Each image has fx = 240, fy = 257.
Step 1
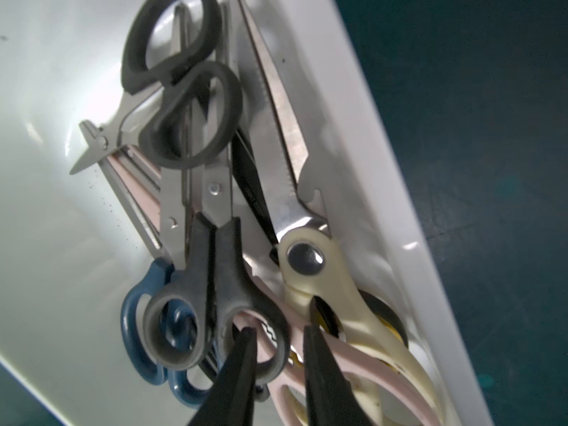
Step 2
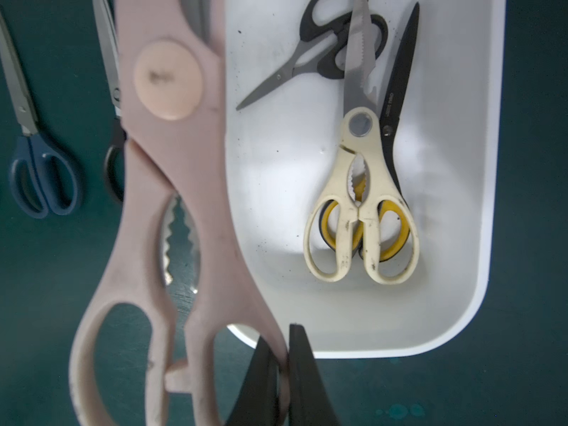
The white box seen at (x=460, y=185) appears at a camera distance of 15.3 centimetres.
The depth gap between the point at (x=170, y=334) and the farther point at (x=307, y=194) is 12.0 centimetres.
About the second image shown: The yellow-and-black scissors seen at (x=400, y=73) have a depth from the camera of 17.3 centimetres.
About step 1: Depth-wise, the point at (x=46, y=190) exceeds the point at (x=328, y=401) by 5.0 centimetres.
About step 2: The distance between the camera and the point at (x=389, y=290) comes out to 18.1 centimetres.
